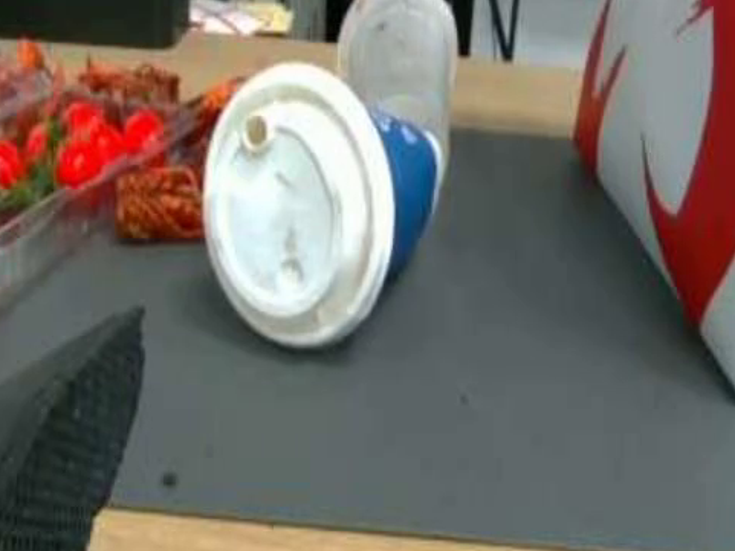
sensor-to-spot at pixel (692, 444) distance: 29.6 cm
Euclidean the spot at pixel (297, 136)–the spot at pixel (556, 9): 270.2 cm
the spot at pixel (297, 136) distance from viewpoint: 30.7 cm
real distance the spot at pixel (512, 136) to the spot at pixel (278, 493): 40.9 cm
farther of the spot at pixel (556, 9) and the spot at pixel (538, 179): The spot at pixel (556, 9)
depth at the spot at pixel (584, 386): 32.4 cm
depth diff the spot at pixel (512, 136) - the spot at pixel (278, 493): 35.3 cm
